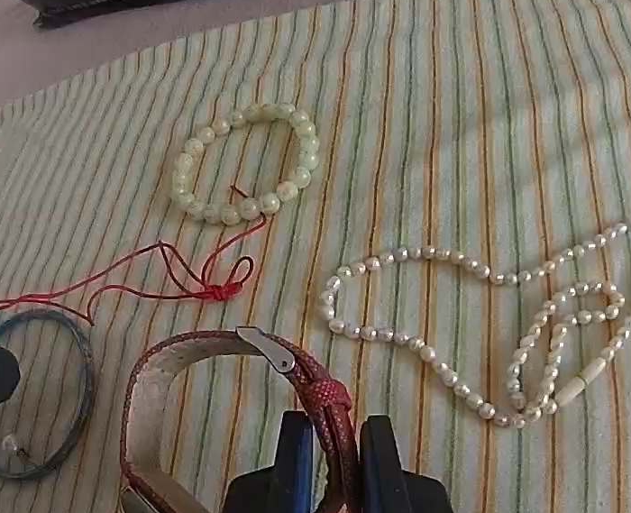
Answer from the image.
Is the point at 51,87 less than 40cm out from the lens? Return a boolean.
True
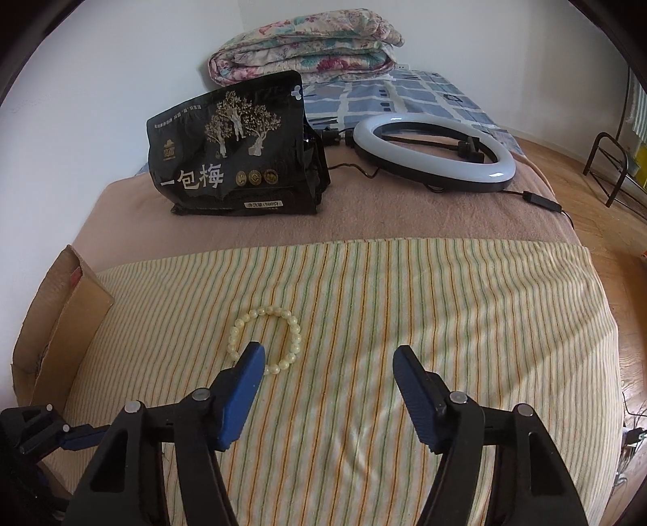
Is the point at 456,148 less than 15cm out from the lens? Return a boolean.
False
